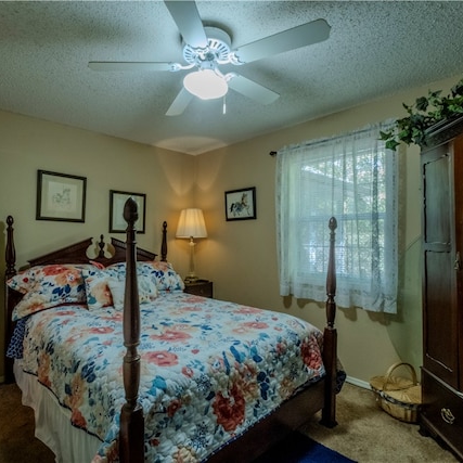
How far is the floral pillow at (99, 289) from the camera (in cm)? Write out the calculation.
Endpoints: (98, 270), (98, 308)
True size ≈ 31.0 cm
Apparent size = 308 − 270 = 38 px
Focal length ≈ 310 px
Depth = focal length × true size / apparent size = 310 × 31.0 / 38 = 252.9 cm
